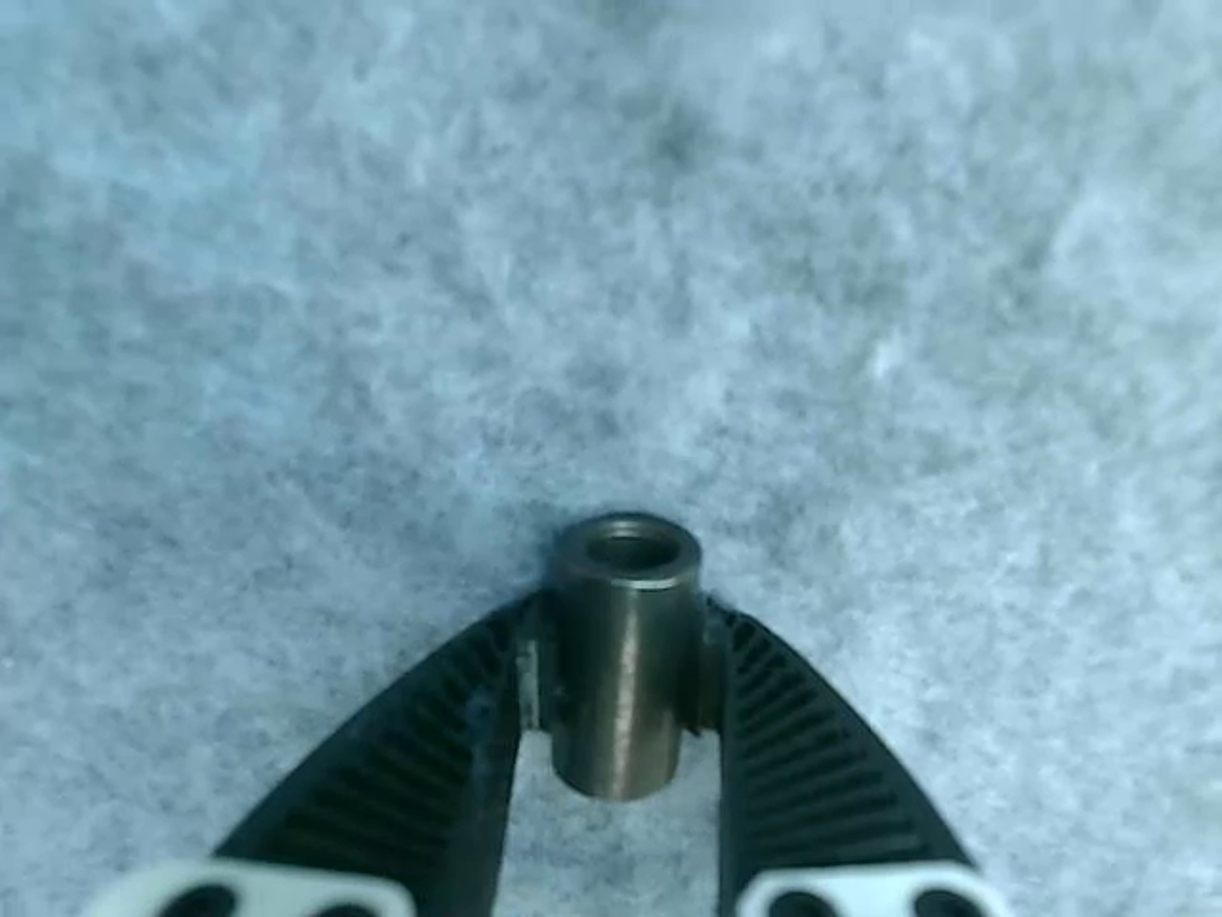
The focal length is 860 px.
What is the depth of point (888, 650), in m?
0.118
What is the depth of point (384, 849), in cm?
7.9
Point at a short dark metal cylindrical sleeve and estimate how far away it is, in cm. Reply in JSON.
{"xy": [623, 671], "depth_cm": 10.5}
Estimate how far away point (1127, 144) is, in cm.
9.1
